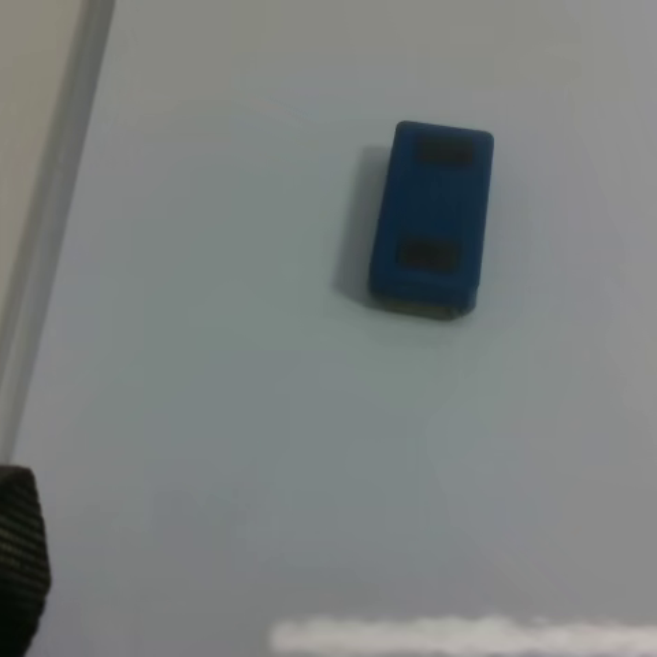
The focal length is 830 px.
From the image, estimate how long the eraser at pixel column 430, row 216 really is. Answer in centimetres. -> Around 10.7 centimetres
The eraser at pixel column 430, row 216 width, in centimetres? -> Around 5.3 centimetres
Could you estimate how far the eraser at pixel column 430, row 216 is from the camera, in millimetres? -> Around 430 millimetres
